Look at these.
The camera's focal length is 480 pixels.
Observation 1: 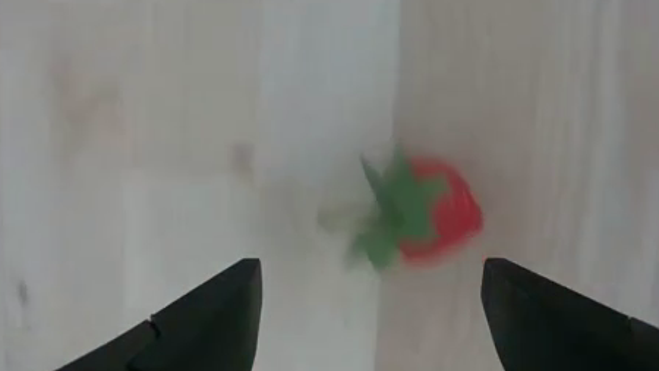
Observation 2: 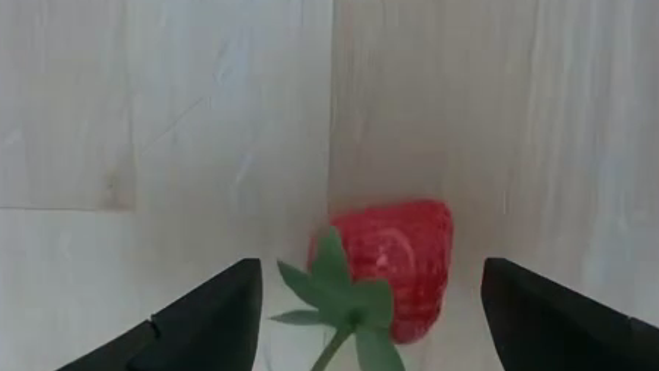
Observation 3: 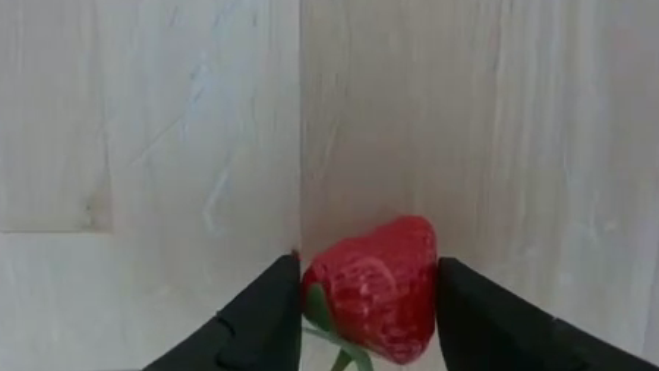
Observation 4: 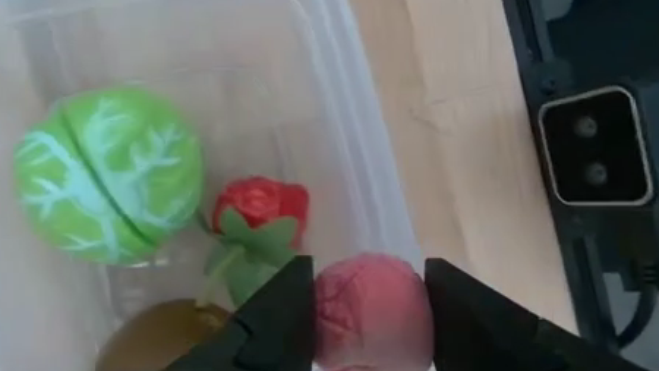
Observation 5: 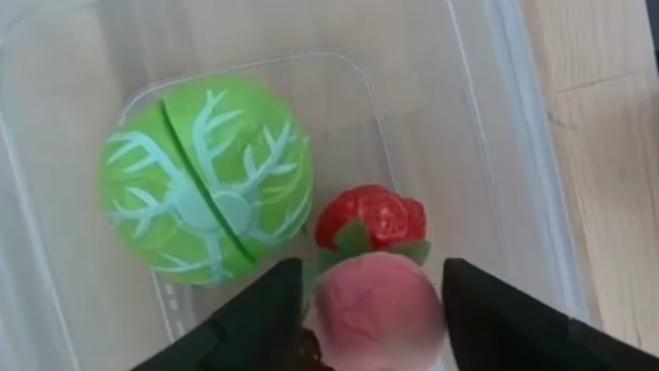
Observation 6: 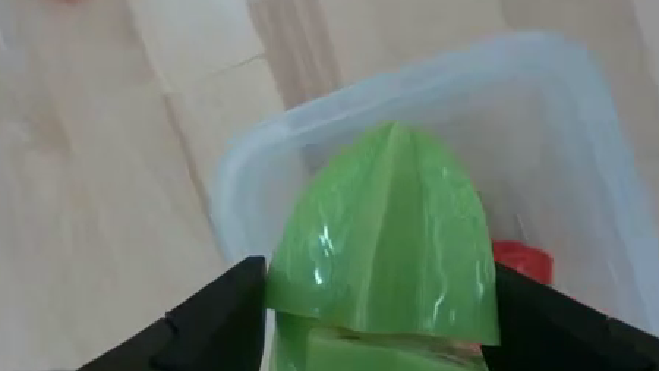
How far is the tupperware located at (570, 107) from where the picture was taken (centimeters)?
18.7
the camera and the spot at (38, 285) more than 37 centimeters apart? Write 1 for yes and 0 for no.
0
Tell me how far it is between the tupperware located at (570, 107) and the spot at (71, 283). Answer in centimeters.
22.7
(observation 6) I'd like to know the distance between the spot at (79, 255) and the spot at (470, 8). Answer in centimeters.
19.8
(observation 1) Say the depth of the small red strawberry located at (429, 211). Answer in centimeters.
13.9
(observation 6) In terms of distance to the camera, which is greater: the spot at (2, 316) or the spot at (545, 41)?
spot at (2, 316)
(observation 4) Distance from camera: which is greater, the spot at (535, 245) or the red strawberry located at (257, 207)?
spot at (535, 245)
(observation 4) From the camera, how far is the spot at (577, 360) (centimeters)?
6.0
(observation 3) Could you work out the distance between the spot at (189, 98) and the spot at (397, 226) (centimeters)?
5.8
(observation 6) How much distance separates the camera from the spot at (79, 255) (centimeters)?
21.2
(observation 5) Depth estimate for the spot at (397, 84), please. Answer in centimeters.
15.8
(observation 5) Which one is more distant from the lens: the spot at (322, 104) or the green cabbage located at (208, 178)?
spot at (322, 104)
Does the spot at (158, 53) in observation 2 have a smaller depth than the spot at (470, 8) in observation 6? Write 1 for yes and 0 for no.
1
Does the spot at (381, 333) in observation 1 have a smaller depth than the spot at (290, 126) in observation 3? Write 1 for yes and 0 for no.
0
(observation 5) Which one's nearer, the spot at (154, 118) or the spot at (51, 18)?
spot at (154, 118)
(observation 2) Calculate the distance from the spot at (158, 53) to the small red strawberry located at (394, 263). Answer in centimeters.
7.2
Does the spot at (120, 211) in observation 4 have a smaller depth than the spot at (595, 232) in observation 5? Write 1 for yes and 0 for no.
1
